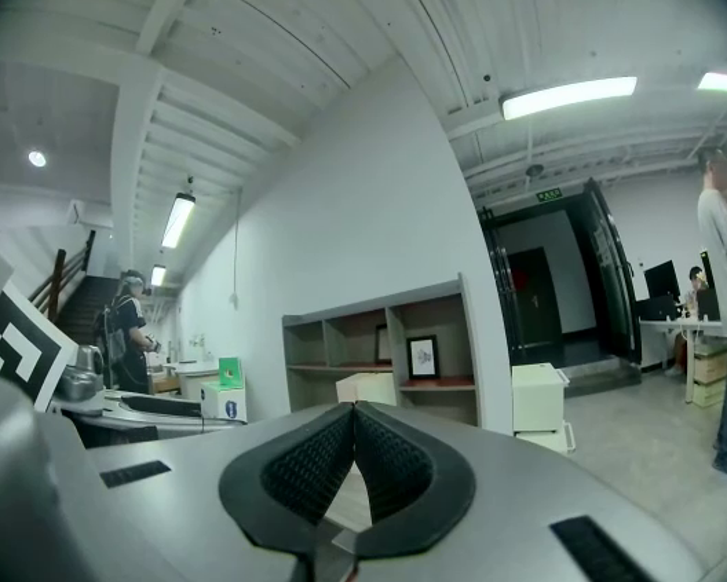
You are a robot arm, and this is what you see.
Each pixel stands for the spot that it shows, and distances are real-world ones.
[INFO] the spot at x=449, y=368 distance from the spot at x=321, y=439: 0.698 meters
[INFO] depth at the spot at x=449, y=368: 0.667 meters
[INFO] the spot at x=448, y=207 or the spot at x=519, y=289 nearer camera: the spot at x=448, y=207
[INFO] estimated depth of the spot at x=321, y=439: 0.078 meters
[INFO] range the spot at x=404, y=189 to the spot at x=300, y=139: 1.103 meters
